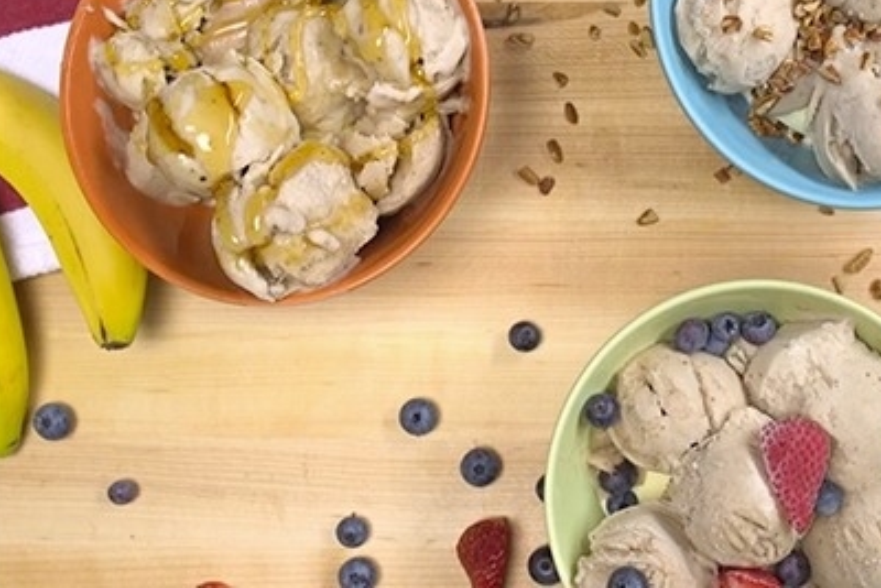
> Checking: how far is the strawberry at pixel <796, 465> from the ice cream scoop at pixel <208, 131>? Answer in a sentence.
The real-world distance between the strawberry at pixel <796, 465> and the ice cream scoop at pixel <208, 131> is approximately 230 millimetres.
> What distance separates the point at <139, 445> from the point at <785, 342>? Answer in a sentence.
The estimated distance from the point at <785, 342> to the point at <139, 445> is 248 millimetres.
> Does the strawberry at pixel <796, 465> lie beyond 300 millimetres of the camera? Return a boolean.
true
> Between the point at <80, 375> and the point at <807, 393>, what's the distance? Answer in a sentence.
From the point at <80, 375> to the point at <807, 393> it is 275 millimetres.
